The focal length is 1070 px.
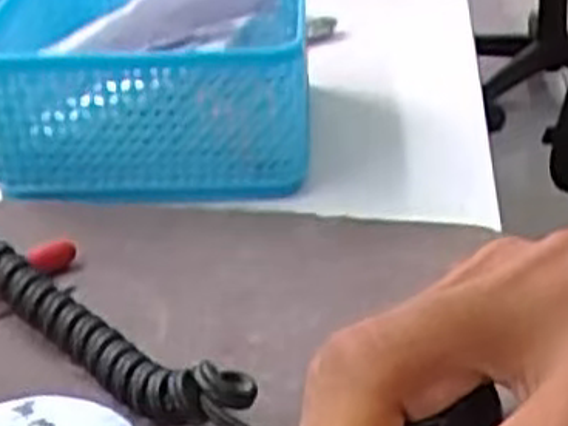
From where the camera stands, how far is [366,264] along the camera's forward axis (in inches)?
14.93

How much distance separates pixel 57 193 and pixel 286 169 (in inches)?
3.56

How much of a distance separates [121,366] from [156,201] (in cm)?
12.2

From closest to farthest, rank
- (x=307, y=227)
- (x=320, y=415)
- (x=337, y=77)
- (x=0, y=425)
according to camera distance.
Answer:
(x=320, y=415)
(x=0, y=425)
(x=307, y=227)
(x=337, y=77)

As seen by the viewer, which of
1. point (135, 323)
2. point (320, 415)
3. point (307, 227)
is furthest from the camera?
point (307, 227)

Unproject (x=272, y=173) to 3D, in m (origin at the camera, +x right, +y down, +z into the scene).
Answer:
(-0.004, -0.015, 0.419)

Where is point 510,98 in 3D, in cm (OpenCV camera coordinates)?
(46.6, -23.6, 219.0)

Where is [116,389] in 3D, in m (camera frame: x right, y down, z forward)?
(-0.049, 0.051, 0.310)

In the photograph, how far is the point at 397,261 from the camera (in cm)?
38.2

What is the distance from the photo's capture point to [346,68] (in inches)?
23.89

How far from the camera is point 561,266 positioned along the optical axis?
0.677 ft

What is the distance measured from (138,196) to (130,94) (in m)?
0.041

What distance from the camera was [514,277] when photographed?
0.670 ft

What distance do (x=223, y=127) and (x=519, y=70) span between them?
6.184ft

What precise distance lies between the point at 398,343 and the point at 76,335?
6.56 inches

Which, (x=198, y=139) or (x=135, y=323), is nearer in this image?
(x=135, y=323)

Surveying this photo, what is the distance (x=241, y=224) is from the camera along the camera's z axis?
0.402 metres

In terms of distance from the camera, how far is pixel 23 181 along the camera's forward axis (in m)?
0.422

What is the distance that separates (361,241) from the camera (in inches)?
15.35

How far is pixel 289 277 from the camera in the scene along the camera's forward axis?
369 millimetres

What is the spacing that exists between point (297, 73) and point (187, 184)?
0.063 metres

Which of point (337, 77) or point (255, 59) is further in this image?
point (337, 77)

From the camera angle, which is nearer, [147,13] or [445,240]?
[445,240]
